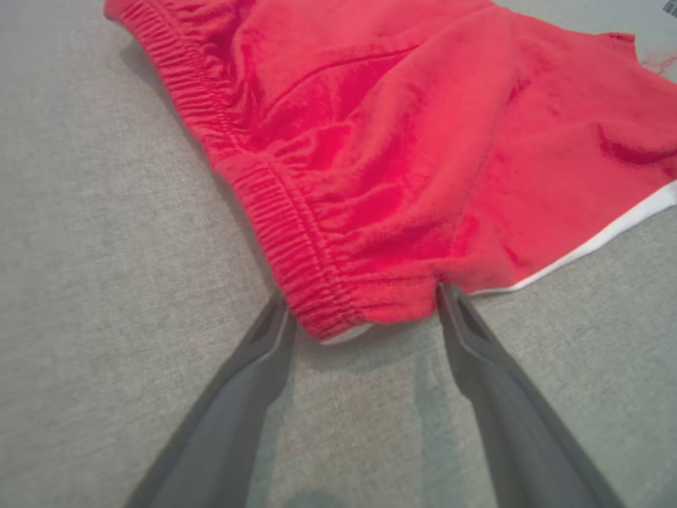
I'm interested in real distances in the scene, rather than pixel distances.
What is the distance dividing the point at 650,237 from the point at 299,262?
0.192 meters

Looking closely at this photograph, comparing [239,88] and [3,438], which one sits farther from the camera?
[239,88]

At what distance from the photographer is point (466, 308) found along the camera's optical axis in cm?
8.9

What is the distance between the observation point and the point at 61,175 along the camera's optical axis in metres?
0.134

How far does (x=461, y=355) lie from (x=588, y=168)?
0.487ft

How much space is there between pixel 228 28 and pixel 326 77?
5.1 cm

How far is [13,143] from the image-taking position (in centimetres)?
14.0

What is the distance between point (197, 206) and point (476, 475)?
13.5cm

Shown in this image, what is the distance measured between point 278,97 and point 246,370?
0.109m

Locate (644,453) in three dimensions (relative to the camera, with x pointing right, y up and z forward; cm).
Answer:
(12.2, -8.0, 12.0)

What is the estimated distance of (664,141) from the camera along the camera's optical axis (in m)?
0.168

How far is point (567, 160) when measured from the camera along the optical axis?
16.7 centimetres

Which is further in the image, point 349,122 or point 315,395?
point 349,122

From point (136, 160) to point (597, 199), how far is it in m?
0.205

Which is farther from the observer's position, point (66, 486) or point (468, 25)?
point (468, 25)

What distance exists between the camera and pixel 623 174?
0.168 meters

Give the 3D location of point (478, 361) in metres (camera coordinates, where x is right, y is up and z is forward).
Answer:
(0.031, -0.024, 0.073)

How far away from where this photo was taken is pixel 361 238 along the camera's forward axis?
0.106 metres

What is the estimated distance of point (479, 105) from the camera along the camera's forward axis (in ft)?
0.487

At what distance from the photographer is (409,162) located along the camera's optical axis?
13.2 cm

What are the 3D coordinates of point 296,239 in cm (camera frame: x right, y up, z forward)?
(-1.2, 0.4, 10.5)

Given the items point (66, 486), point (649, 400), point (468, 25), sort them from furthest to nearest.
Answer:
point (468, 25) → point (649, 400) → point (66, 486)

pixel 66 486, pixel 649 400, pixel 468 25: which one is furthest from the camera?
pixel 468 25
